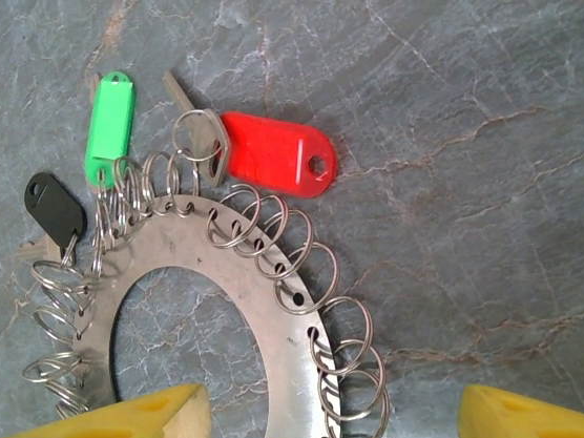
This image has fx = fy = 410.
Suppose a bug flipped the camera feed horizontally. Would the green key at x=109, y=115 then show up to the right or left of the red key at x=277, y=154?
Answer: right
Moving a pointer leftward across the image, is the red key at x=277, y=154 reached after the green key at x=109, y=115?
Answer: no
